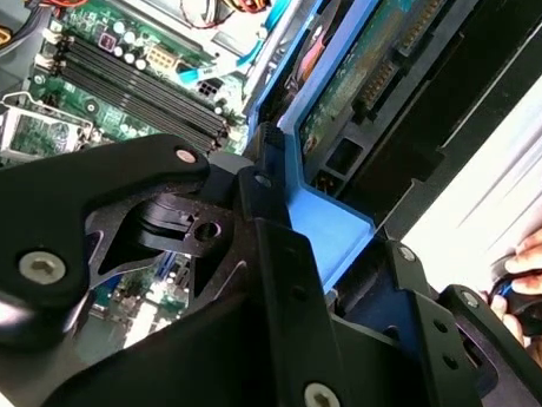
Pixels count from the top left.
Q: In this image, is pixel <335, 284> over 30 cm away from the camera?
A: No.
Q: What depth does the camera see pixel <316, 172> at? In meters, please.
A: 0.143 m or so.
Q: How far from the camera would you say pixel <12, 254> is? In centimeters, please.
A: Somewhere near 6.7 cm.
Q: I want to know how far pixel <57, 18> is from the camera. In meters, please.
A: Around 0.342 m.
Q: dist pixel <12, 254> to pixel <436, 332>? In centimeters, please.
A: roughly 7.7 cm
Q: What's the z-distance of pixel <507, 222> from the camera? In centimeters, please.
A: The depth is 42.4 cm.
